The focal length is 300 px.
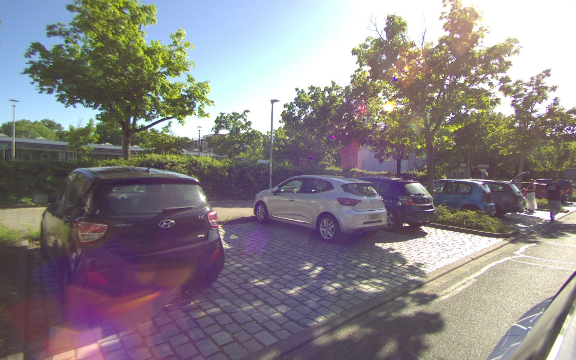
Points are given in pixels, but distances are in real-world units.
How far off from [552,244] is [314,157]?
33812mm

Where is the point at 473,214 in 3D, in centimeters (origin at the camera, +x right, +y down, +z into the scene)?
(586, 112, 920)

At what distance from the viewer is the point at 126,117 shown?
12132 millimetres

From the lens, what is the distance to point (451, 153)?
29.8 m

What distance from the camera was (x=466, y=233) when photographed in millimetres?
8262

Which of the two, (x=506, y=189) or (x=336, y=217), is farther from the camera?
(x=506, y=189)

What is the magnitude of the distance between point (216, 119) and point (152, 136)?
7.62 meters

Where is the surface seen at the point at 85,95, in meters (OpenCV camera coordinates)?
(-7.39, -2.89, 11.10)

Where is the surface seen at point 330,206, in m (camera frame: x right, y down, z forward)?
(1.03, 0.64, 6.54)

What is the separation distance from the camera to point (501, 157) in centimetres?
4402

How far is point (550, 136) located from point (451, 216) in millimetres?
11692

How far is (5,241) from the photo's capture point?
4.62m

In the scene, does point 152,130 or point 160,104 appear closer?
point 160,104

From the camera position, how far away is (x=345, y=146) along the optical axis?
72.8ft

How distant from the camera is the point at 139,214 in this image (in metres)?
3.01

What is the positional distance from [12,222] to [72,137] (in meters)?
24.7

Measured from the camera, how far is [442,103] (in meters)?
9.21

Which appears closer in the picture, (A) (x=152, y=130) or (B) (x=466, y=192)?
(B) (x=466, y=192)

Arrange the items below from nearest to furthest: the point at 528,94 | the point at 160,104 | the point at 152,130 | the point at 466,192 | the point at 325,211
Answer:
the point at 325,211
the point at 466,192
the point at 160,104
the point at 528,94
the point at 152,130

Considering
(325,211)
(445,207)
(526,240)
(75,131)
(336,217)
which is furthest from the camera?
(75,131)

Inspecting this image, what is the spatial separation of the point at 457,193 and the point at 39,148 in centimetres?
5014

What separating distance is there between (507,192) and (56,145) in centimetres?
5180

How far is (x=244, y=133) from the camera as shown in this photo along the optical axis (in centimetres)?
3275
